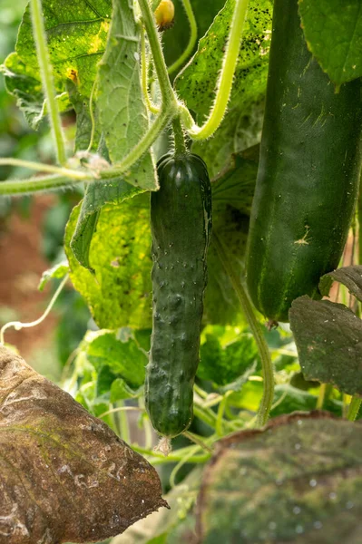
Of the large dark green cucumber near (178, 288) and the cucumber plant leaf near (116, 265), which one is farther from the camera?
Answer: the cucumber plant leaf
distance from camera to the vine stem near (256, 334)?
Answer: 28.3in
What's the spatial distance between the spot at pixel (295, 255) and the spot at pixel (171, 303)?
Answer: 3.2in
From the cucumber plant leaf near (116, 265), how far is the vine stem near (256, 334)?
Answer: 4.8in
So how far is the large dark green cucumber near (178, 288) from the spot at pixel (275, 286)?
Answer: 2.6in
